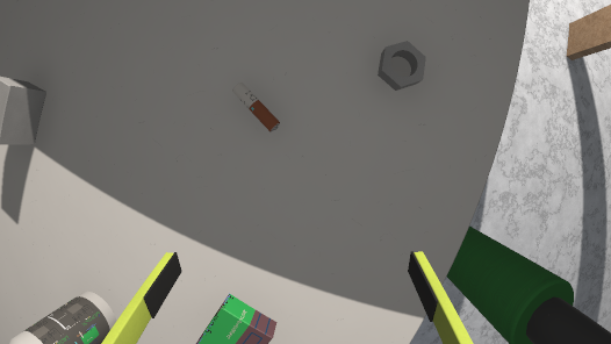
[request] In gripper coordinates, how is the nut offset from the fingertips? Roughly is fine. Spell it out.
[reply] Right eight centimetres, up eight centimetres and forward fourteen centimetres.
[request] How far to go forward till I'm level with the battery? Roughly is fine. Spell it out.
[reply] Thirteen centimetres.
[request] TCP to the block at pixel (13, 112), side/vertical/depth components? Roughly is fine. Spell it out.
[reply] Left twenty-nine centimetres, up six centimetres and forward eleven centimetres.
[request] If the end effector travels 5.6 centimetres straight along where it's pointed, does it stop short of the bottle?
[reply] No.
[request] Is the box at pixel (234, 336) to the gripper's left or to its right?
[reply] Left.
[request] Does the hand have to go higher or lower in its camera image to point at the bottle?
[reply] Down.
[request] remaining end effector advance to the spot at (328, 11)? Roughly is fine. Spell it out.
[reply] Sixteen centimetres.
